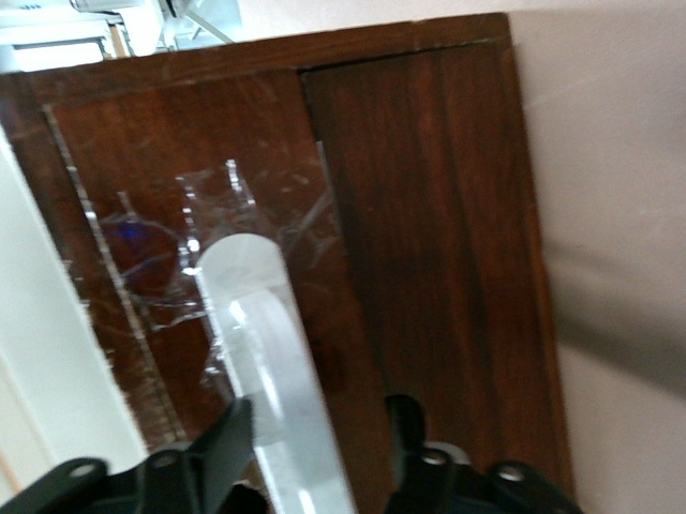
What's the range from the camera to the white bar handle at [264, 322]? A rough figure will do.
14 centimetres
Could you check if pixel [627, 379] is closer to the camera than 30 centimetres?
Yes
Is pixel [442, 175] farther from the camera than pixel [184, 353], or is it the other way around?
Pixel [442, 175]
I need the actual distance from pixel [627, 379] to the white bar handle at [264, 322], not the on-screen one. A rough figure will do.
19 centimetres
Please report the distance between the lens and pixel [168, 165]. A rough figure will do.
14 centimetres
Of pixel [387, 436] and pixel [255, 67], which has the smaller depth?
Pixel [255, 67]
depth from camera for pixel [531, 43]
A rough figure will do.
19 centimetres
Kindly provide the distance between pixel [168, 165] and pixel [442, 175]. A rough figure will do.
12 centimetres
